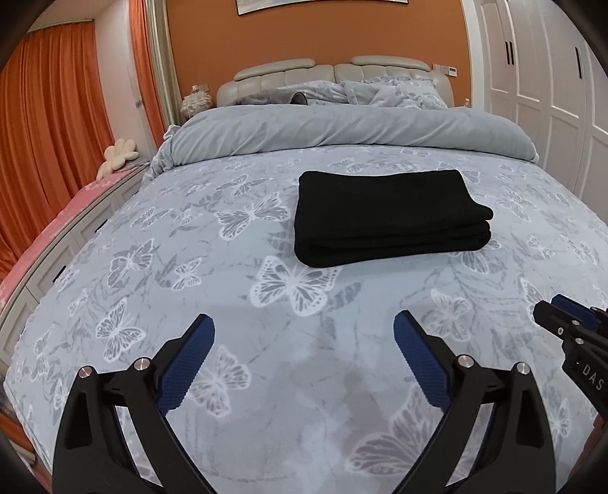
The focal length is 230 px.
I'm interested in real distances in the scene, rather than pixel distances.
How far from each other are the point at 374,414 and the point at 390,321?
0.10 m

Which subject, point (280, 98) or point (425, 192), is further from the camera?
point (280, 98)

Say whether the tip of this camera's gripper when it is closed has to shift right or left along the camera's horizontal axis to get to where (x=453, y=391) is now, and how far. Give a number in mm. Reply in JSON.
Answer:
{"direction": "right", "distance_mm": 47}

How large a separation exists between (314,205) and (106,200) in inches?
64.74

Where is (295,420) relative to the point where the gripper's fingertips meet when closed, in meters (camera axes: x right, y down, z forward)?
(-0.005, 0.113, 0.030)

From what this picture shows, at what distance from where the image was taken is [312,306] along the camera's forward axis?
10.19 inches

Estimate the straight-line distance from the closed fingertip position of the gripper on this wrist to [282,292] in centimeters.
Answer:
15.4

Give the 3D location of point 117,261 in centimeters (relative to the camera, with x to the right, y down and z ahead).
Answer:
(-39.4, 3.1, 38.4)

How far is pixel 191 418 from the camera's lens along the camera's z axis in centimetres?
16.0

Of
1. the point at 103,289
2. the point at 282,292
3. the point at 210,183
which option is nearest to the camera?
the point at 282,292

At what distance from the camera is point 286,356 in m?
0.21

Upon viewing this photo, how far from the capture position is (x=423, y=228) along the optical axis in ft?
0.87

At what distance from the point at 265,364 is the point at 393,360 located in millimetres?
124

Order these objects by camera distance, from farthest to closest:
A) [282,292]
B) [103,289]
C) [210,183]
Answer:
[210,183], [103,289], [282,292]

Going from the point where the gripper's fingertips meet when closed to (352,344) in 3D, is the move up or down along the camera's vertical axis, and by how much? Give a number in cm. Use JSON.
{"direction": "down", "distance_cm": 6.1}

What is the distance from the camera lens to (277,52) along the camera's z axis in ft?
4.58

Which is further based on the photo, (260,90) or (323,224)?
(260,90)

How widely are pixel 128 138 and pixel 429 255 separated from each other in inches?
93.23

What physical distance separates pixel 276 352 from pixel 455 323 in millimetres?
194

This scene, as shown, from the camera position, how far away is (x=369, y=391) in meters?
0.17

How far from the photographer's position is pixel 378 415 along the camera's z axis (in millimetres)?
153

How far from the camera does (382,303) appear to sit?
0.25 m

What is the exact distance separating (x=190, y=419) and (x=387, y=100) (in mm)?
1325

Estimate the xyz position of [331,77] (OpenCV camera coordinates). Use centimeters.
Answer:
(20.6, -121.4, 134.6)

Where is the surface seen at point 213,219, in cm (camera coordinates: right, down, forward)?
(-18.2, -5.7, 45.5)

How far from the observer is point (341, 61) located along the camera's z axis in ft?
4.53

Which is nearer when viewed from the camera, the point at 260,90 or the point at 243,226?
the point at 243,226
